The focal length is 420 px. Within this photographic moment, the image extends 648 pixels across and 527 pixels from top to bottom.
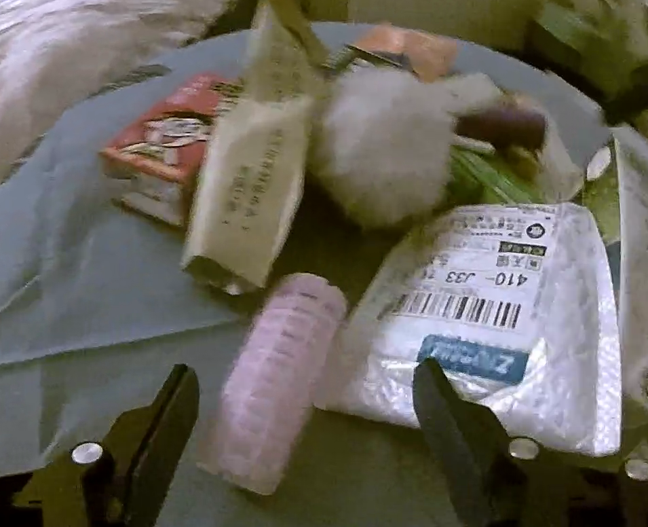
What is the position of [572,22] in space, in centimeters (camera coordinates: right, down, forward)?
(43.1, -41.1, 53.4)

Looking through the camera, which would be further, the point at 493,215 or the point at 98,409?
the point at 493,215

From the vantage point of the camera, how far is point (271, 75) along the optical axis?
6.13 inches

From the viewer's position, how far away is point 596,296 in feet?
0.35

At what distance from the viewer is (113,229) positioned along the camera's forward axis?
0.17 m

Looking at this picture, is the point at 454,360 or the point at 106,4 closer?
the point at 454,360

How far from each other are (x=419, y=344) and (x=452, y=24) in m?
0.82

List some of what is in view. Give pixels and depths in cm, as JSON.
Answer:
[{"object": "tall cream carton", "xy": [247, 178], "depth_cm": 14.2}, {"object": "round blue-grey table", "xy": [57, 301], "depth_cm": 14.1}, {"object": "white mailer", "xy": [492, 328], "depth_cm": 11.5}, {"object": "red box", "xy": [163, 144], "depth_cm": 16.9}, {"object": "pink ribbed cylinder", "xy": [279, 382], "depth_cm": 11.8}, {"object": "orange packet", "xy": [408, 46], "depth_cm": 29.1}]

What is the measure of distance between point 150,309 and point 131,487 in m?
0.09

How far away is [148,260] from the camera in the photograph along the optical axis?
0.532 feet

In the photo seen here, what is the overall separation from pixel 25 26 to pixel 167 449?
692 millimetres

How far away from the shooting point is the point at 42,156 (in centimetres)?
19.2

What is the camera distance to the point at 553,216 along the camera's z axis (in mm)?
132

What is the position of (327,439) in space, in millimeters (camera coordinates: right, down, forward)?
(1, 58, 130)

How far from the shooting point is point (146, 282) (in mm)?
155

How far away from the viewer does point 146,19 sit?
0.53m

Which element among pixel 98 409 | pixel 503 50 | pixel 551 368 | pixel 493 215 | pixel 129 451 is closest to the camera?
pixel 129 451

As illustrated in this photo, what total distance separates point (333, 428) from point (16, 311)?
0.433 feet
